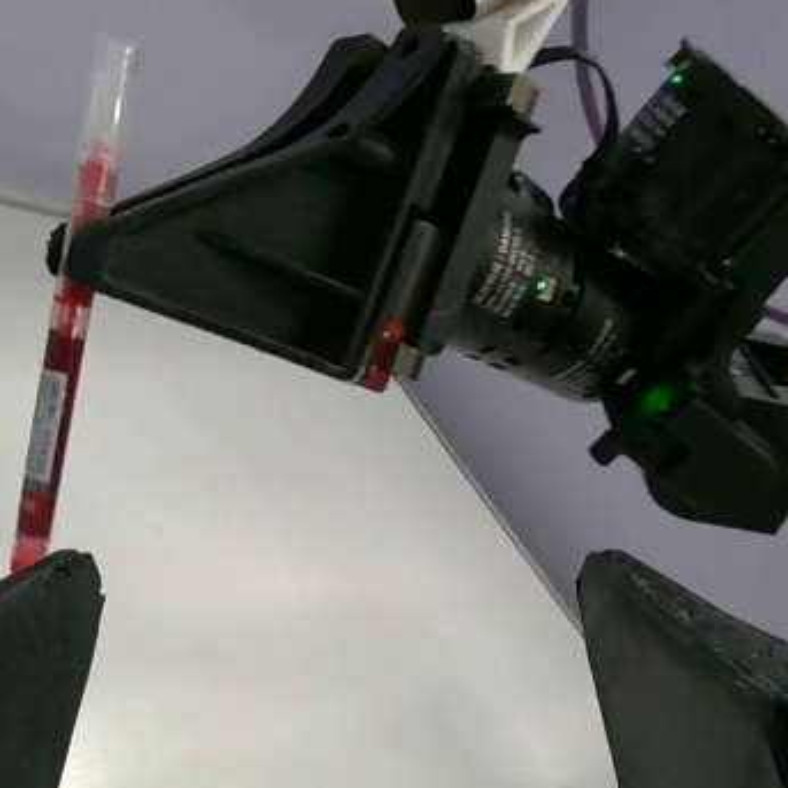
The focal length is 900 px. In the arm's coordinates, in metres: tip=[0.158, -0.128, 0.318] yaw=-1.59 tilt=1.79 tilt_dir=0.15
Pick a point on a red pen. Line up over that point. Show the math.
Red pen: pixel (102, 134)
Spot straight below the gripper: below the image
Offset right in the image ≈ -0.072 m
Offset up in the image ≈ 0.118 m
Image right, in the arm's axes = (cos(yaw), sin(yaw)) = (cos(-1.59), sin(-1.59)) = (-0.019, -1.000)
Image up, in the arm's axes = (-sin(yaw), cos(yaw)) = (1.000, -0.019)
Move = offset right × image right + offset up × image up = -0.072 × (-0.019, -1.000) + 0.118 × (1.000, -0.019) = (0.119, 0.070) m
Target = tip + move = (0.158, -0.128) + (0.119, 0.070) = (0.277, -0.058) m
Distance to move = √(0.119² + 0.070²) = 0.138 m
Lined up already (within 0.02 m)? 0.138 ≥ 0.02, so no
